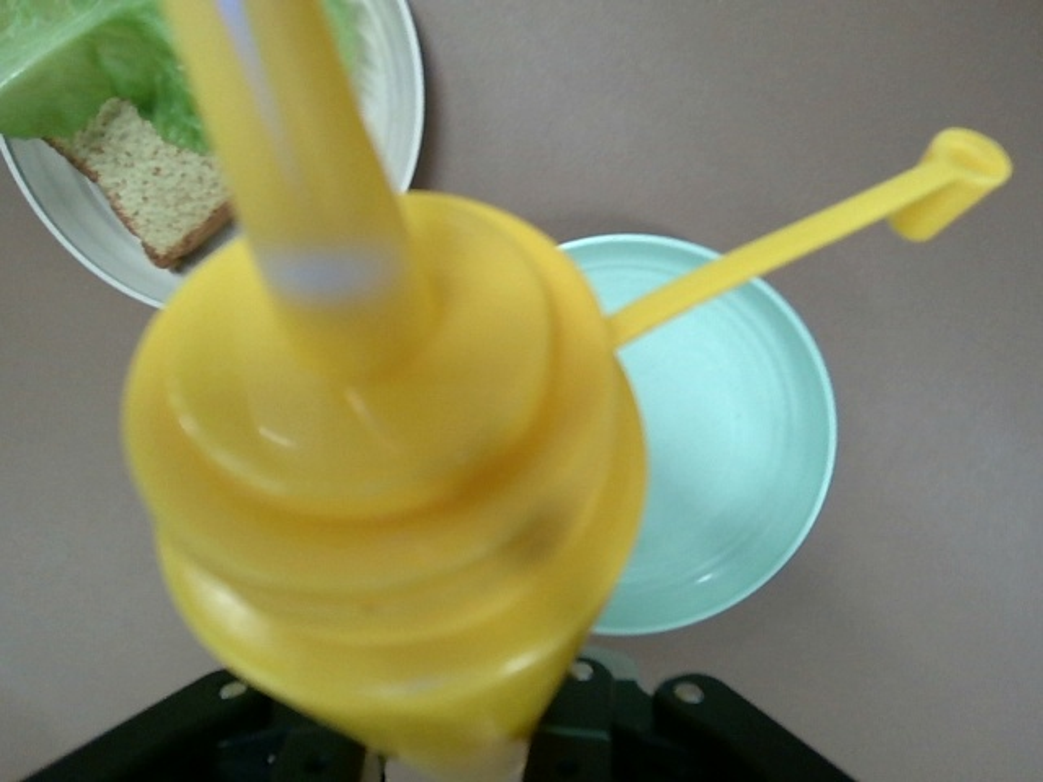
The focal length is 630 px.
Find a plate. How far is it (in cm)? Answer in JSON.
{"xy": [62, 196], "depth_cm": 29.3}
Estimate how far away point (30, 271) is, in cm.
32.5
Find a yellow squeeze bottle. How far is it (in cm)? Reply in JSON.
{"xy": [385, 448], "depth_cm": 6.4}
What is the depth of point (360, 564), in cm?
6.5
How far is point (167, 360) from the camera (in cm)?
6.5
